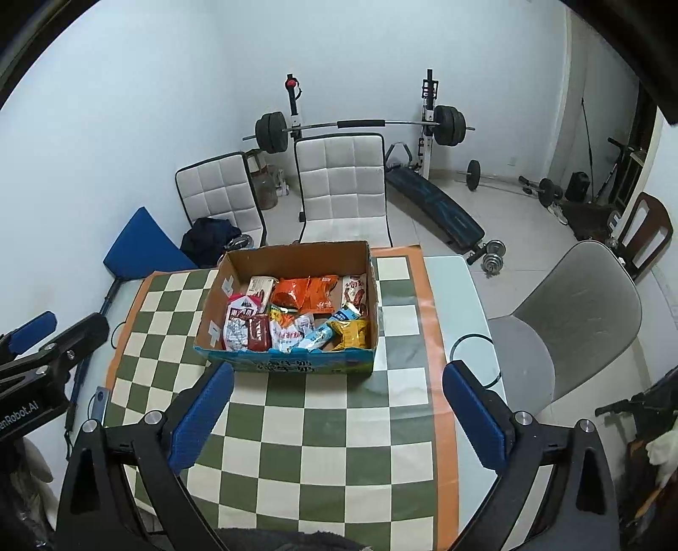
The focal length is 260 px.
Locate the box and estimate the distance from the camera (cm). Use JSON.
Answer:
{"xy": [292, 365], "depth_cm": 45.3}

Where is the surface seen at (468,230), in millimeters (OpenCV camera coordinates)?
(904, -394, 1599)

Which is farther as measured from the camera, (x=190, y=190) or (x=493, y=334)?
(x=190, y=190)

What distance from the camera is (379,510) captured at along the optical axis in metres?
0.321

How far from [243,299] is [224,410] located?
0.819ft

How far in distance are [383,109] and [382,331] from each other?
198.6 cm

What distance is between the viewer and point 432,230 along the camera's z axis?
179.2 cm

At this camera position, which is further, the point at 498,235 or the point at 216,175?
the point at 498,235

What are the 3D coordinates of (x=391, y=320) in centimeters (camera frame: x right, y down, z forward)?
(11.8, 7.0, 55.5)

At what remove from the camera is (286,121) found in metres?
1.728

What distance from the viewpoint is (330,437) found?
0.416m

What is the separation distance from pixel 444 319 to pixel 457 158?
2.176 meters

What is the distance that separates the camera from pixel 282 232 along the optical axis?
1.906 meters

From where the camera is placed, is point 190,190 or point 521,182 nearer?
point 190,190

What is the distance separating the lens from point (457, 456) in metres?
0.363

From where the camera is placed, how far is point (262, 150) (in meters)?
1.652

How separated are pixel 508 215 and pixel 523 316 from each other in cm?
153.5

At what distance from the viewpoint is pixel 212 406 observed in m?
0.089

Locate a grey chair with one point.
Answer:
(585, 314)
